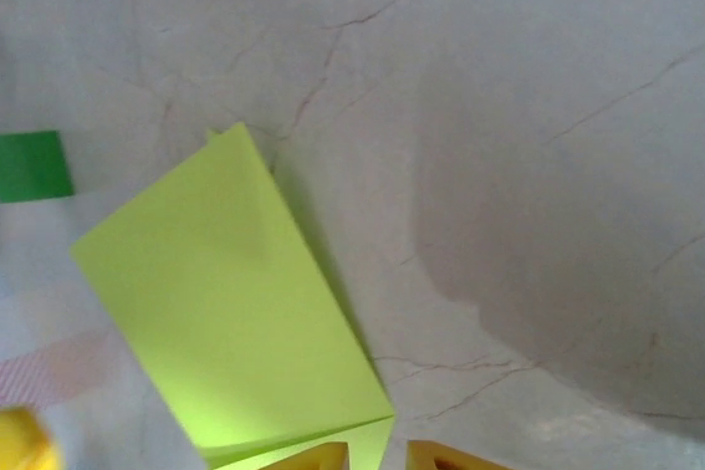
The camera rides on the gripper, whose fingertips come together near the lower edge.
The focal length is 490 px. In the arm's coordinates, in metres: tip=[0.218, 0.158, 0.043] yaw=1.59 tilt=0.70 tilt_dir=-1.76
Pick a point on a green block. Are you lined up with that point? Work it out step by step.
Green block: at (24, 164)
Spot straight below the gripper: (469, 390)
Gap right in the image: about -0.223 m
Gap up in the image: about 0.046 m
Image right, in the arm's axes = (cos(yaw), sin(yaw)) = (cos(1.59), sin(1.59)) = (-0.019, 1.000)
Image up, in the arm's axes = (-sin(yaw), cos(yaw)) = (-1.000, -0.019)
Move = gap right * image right + gap up * image up = -0.223 * (-0.019, 1.000) + 0.046 * (-1.000, -0.019) = (-0.042, -0.224) m
New position = tip + move = (0.218, 0.158) + (-0.042, -0.224) = (0.176, -0.066) m
Length of the move = sqrt((-0.042)^2 + (-0.224)^2) = 0.228 m
Lined up (within 0.02 m)? 0.228 >= 0.02, so no
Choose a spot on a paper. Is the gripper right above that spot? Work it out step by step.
Paper: at (204, 272)
Spot straight below the gripper: (469, 390)
Gap right in the image: about -0.082 m
Gap up in the image: about 0.020 m
Image right, in the arm's axes = (cos(yaw), sin(yaw)) = (cos(1.59), sin(1.59)) = (-0.019, 1.000)
Image up, in the arm's axes = (-sin(yaw), cos(yaw)) = (-1.000, -0.019)
Move = gap right * image right + gap up * image up = -0.082 * (-0.019, 1.000) + 0.020 * (-1.000, -0.019) = (-0.018, -0.082) m
New position = tip + move = (0.218, 0.158) + (-0.018, -0.082) = (0.200, 0.076) m
Length of the move = sqrt((-0.018)^2 + (-0.082)^2) = 0.084 m
Lined up (within 0.02 m)? 0.084 >= 0.02, so no
